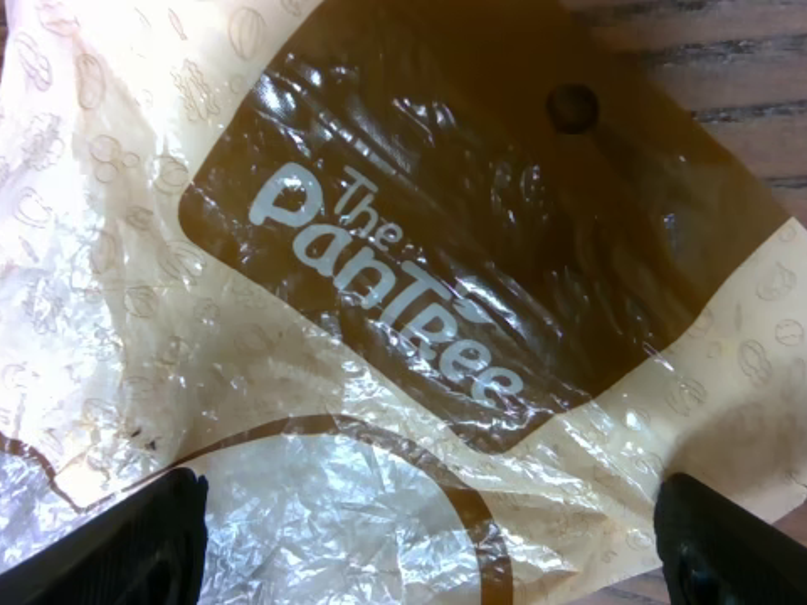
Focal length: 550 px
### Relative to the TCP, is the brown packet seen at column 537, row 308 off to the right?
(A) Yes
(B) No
A

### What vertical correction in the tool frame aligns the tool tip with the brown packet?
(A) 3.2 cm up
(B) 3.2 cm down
A

